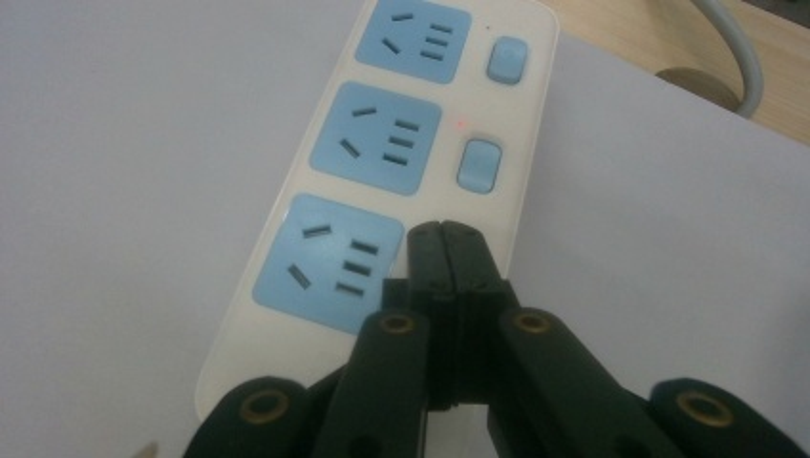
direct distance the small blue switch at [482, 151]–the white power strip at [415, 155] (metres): 0.021
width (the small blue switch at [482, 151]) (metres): 0.011
